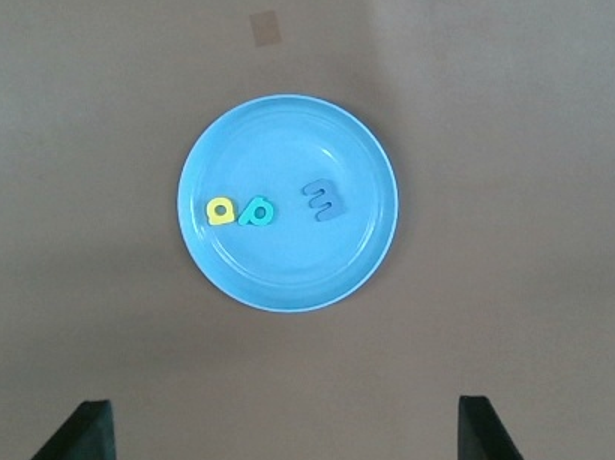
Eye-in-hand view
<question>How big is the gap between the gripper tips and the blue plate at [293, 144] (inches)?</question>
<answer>Approximately 15.2 inches.</answer>
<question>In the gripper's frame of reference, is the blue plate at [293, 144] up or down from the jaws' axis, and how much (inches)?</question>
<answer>2.8 inches up.</answer>
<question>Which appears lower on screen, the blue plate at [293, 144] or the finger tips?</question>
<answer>The finger tips.</answer>
